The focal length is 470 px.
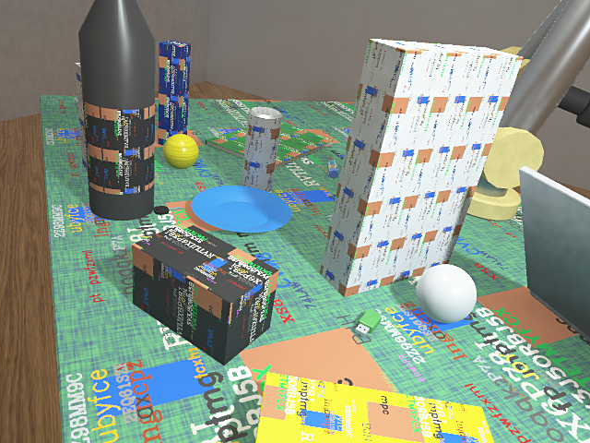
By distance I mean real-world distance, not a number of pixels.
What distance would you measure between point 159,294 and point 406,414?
253mm

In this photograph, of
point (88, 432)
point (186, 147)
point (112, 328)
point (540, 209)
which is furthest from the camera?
point (186, 147)

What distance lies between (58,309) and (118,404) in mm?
141

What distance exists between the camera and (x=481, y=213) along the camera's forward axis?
0.816m

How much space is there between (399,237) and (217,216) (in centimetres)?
26.8

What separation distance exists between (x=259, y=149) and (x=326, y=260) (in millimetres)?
241

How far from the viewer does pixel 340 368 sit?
46.1 cm

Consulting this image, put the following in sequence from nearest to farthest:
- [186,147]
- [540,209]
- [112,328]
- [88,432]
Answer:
[88,432]
[112,328]
[540,209]
[186,147]

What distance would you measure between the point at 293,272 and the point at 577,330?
350 mm

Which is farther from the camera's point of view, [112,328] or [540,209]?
[540,209]

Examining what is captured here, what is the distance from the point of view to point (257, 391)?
0.420 m

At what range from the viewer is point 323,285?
0.578 m

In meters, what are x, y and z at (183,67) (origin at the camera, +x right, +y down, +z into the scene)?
(-0.201, -0.277, 0.845)

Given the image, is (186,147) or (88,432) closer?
(88,432)

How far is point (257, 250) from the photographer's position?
2.053 ft

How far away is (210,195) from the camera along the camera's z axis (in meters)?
0.720

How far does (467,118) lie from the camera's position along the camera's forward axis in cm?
52.4

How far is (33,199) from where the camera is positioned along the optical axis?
7.394ft

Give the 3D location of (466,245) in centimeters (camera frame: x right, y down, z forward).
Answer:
(26.5, 3.8, 72.7)

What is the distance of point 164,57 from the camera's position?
0.826 metres

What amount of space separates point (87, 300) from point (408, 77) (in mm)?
396

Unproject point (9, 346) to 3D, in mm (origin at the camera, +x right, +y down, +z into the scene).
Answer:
(-893, 391, 1455)

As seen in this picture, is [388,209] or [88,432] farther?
[388,209]
